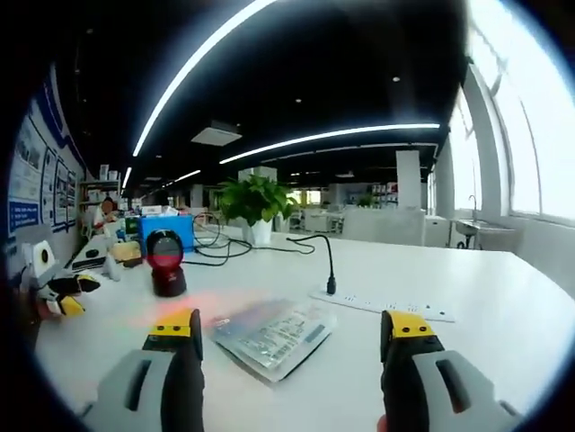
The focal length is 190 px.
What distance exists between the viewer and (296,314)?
10.63 inches

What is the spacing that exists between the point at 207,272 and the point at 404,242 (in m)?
0.846

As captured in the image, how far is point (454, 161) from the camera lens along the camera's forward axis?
9.118 ft

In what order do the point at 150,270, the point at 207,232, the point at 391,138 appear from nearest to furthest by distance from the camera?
the point at 150,270 → the point at 207,232 → the point at 391,138

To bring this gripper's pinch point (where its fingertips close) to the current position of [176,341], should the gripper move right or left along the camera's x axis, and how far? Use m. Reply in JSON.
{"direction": "left", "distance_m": 0.067}

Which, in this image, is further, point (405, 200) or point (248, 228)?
point (405, 200)

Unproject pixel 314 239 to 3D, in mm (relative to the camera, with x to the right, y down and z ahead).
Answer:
(74, 84, 928)

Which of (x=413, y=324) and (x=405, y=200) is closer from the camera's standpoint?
(x=413, y=324)

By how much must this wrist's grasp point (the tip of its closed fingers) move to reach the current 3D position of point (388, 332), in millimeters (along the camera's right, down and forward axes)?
(38, 5, -44)

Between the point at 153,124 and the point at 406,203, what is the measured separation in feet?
20.276

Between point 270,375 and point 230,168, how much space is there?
5.876 metres

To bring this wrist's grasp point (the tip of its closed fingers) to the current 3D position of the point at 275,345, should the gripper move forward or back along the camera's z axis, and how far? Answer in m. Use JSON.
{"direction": "forward", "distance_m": 0.071}

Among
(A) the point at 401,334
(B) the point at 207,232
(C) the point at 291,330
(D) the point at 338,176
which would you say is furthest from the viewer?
(D) the point at 338,176

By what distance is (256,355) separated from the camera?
0.591 ft

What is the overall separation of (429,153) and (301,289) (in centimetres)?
575.8

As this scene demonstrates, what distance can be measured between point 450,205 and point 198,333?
449.7cm

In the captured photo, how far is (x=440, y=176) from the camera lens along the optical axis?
3.984 meters

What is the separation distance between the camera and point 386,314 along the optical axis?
9.6 cm

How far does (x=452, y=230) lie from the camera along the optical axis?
1.793 m

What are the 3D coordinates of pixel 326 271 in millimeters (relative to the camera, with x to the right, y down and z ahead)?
(76, 133, 506)

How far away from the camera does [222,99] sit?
2.546 meters

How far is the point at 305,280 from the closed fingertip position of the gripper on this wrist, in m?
0.329

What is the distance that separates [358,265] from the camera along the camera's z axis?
54.9 centimetres

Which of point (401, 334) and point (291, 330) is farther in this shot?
point (291, 330)

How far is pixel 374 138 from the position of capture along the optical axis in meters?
4.124

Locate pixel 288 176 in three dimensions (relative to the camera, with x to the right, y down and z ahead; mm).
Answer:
(-301, -1374, 5631)

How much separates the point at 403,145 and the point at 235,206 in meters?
4.873
